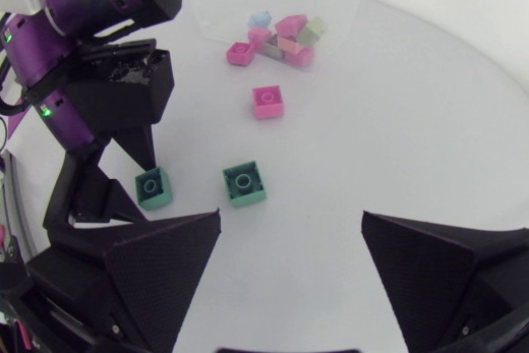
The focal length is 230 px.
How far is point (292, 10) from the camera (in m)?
0.24
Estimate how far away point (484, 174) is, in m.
0.23
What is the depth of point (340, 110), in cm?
27.1
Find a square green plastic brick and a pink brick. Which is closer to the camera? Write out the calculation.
Square green plastic brick: at (245, 189), depth ≈ 19.5 cm
Pink brick: at (268, 99), depth ≈ 25.4 cm
Compare the depths: 19.5 < 25.4
Closer to the camera: square green plastic brick
